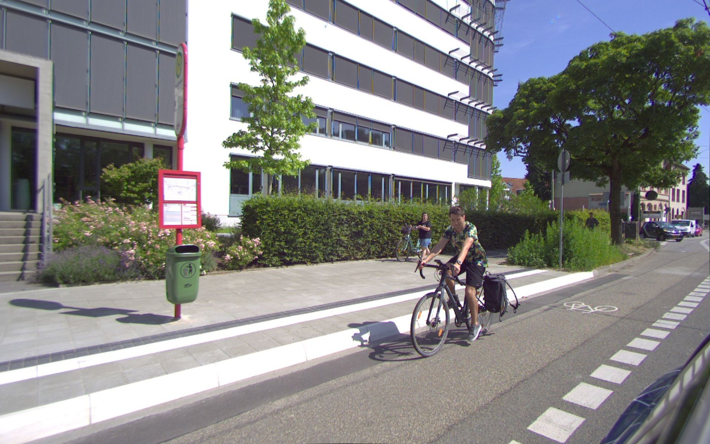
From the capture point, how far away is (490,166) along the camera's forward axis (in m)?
32.0

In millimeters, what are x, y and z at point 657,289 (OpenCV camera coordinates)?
(6727, 1520, 8032)

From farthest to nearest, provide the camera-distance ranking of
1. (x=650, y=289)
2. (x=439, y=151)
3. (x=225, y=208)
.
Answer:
(x=439, y=151) > (x=225, y=208) > (x=650, y=289)

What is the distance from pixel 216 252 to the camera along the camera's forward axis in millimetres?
9658

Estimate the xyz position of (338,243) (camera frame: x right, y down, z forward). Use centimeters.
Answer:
(-35, 73, 1088)

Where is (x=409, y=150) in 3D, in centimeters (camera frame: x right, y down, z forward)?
(399, -442, 2487)

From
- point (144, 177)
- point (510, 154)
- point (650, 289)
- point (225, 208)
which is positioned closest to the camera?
point (650, 289)

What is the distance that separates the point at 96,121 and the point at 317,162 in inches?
392

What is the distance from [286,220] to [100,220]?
4771 mm

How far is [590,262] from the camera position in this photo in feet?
35.2

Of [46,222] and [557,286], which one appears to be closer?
[46,222]

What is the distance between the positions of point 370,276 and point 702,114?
1906cm

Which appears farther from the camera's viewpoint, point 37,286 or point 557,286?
point 557,286

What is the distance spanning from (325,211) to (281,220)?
138 cm

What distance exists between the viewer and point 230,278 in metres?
7.69

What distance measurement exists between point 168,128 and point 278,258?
861 centimetres

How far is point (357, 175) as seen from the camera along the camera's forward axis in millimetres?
26269

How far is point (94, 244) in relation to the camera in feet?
27.1

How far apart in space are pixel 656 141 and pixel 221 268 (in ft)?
61.3

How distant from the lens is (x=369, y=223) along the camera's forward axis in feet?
37.4

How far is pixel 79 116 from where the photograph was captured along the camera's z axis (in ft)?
42.1

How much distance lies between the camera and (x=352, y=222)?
11.2 meters

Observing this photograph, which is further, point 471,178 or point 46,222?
point 471,178
